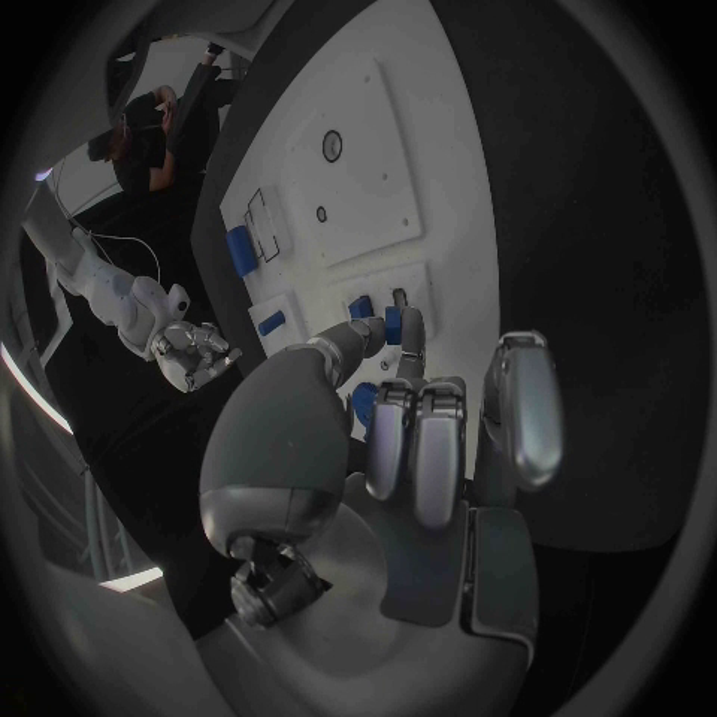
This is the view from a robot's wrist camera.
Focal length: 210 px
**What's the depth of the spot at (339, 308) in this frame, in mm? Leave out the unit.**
206

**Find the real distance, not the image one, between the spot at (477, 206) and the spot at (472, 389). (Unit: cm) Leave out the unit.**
12.0

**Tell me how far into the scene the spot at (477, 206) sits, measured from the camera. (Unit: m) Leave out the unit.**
0.102

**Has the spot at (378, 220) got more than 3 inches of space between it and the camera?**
yes

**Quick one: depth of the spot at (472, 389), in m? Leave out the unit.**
0.162

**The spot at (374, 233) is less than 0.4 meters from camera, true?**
yes

